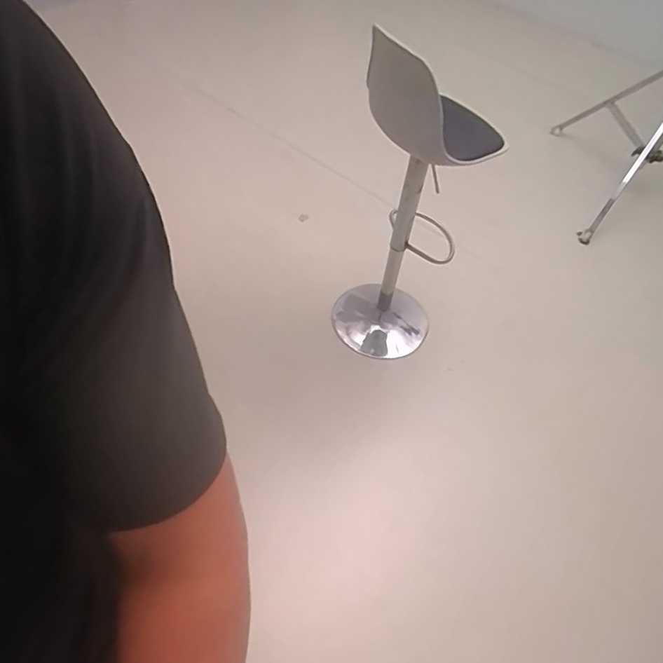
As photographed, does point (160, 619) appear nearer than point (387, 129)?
Yes

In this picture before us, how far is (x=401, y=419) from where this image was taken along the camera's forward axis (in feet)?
5.958

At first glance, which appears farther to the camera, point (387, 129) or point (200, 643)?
point (387, 129)

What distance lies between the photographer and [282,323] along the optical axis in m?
2.019

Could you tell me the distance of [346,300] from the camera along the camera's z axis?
190.2 centimetres

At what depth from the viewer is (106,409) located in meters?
0.373

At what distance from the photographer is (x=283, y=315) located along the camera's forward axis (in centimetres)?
203.8

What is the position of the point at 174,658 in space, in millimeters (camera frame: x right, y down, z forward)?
(-94, 197, 299)

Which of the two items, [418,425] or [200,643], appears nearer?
[200,643]

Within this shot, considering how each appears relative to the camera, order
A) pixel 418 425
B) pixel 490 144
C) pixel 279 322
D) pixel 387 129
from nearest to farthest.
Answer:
pixel 387 129 → pixel 490 144 → pixel 418 425 → pixel 279 322

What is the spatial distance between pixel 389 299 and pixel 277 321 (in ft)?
1.521

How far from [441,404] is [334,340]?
46.6cm

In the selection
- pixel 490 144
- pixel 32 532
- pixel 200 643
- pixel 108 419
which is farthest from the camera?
pixel 490 144

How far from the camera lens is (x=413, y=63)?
1.108 meters

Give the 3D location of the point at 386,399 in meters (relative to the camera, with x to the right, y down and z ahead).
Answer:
(0.203, 0.252, 1.832)

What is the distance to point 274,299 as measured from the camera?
2124 mm

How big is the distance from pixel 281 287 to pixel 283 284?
18mm

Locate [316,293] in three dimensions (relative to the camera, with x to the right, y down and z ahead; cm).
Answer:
(-6.1, -15.6, 202.5)

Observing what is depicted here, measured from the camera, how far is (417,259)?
2.172 m

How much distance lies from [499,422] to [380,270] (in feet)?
2.408

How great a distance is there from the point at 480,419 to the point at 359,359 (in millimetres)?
527

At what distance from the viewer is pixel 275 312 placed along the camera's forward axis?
206.8 centimetres

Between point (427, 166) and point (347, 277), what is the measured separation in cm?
73.0
